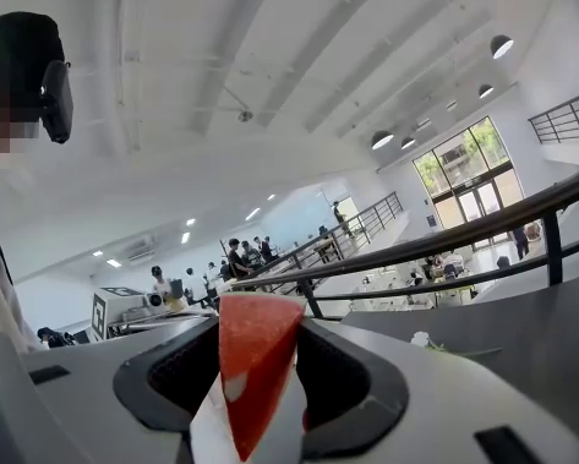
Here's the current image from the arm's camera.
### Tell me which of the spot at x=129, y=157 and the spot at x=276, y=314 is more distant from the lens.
The spot at x=129, y=157.

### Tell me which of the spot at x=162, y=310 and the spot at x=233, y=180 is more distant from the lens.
The spot at x=233, y=180.

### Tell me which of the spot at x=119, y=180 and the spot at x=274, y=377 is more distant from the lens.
The spot at x=119, y=180.

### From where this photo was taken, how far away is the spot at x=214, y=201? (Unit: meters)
2.68 m.

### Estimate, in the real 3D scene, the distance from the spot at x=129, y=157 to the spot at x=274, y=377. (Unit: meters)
3.19 m.

